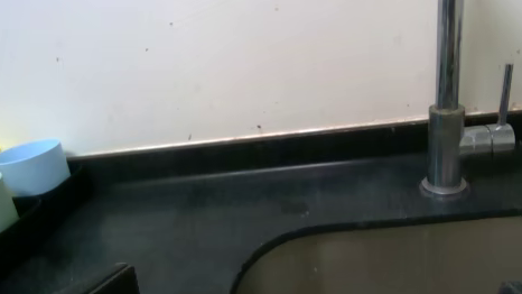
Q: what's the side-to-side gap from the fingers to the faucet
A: Right 12.5 centimetres.
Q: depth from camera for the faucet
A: 37.5 centimetres.
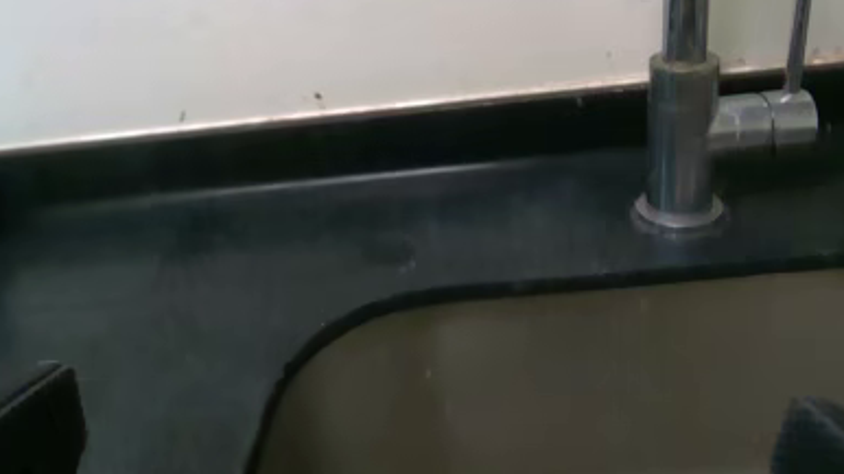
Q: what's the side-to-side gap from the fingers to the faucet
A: Right 12.5 centimetres.
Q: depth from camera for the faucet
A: 37.5 centimetres.
